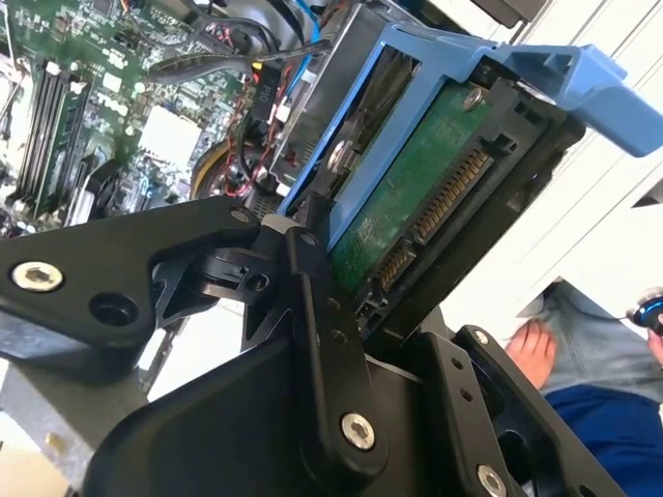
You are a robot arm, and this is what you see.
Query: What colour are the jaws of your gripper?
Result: Black.
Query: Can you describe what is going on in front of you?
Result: My gripper is holding a drive in a blue plastic carrier, with its connector and part of a green circuit board showing. Behind it is an opened computer with a circuit board and a tangle of cables. A person with a bare foot is off to the right.
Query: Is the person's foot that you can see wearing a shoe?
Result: No, it's bare.
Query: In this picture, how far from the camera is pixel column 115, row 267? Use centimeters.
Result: about 7.4 cm
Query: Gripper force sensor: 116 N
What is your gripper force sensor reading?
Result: 116 N.
